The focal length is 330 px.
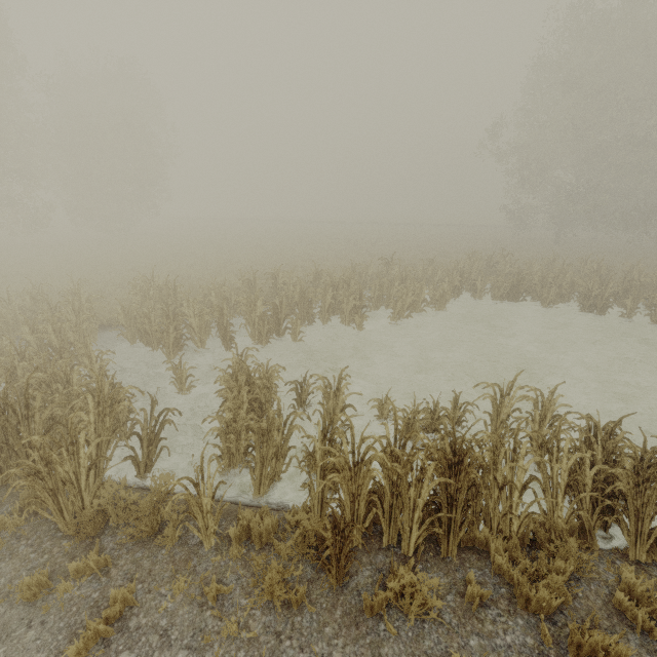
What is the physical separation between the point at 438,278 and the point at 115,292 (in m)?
15.9

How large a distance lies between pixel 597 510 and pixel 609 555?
558 mm

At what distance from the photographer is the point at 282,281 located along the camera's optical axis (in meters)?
14.5

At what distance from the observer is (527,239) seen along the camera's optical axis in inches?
1288

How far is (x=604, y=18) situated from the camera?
19.6 metres

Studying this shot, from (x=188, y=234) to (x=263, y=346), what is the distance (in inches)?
1233

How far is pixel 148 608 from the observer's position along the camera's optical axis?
12.8ft

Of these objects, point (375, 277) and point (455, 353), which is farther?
point (375, 277)

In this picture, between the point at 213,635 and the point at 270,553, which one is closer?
the point at 213,635

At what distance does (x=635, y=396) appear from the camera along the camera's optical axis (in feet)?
31.0

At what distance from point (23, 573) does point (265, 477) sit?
3257 millimetres

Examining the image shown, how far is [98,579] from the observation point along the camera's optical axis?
4.19 metres

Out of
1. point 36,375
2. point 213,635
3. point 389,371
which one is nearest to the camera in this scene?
point 213,635

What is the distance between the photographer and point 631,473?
4500mm

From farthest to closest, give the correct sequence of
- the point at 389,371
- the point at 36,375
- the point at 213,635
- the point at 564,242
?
the point at 564,242, the point at 389,371, the point at 36,375, the point at 213,635

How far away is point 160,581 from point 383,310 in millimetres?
12855

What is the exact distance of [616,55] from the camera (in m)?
20.8

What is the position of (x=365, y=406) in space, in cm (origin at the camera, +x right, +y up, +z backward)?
(102, -212, -897)

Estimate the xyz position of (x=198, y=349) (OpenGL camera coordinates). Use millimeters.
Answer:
(-4318, -700, -10922)

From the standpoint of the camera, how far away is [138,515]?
470cm

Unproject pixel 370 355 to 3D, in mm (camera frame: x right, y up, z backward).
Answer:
(1462, -957, -11555)

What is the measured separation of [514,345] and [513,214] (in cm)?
2444

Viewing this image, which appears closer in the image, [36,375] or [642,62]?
[36,375]
